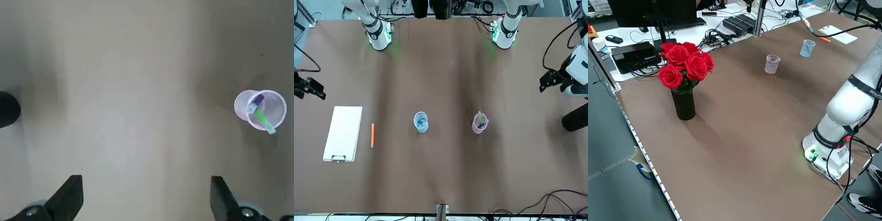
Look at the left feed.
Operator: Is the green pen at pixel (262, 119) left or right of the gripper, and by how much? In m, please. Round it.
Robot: Right by 0.23 m
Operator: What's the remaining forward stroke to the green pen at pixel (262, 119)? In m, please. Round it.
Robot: 0.33 m
